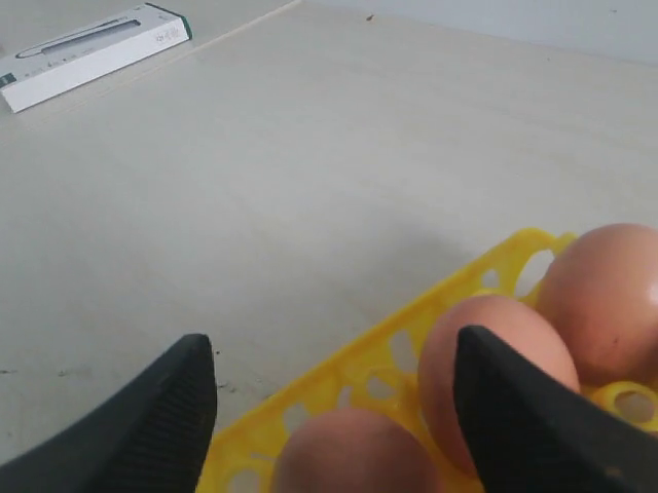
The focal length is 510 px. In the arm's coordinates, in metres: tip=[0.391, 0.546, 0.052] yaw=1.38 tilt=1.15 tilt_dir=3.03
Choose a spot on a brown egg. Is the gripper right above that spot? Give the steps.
Brown egg: pixel (515, 323)
Going straight down, the gripper lands at: (370, 491)
Error right in the picture ≈ 0.047 m
Error up in the picture ≈ 0.016 m
Picture right, in the arm's axes = (cos(yaw), sin(yaw)) = (cos(1.38), sin(1.38)) = (0.190, 0.982)
Picture up, in the arm's axes = (-sin(yaw), cos(yaw)) = (-0.982, 0.190)
Move = error right × picture right + error up × picture up = 0.047 × (0.190, 0.982) + 0.016 × (-0.982, 0.190) = (-0.007, 0.049) m
Goal = tip + move = (0.391, 0.546) + (-0.007, 0.049) = (0.384, 0.595) m
Distance to move = √((-0.007)² + 0.049²) = 0.049 m
Lined up (within 0.02 m)? 0.049 ≥ 0.02, so no
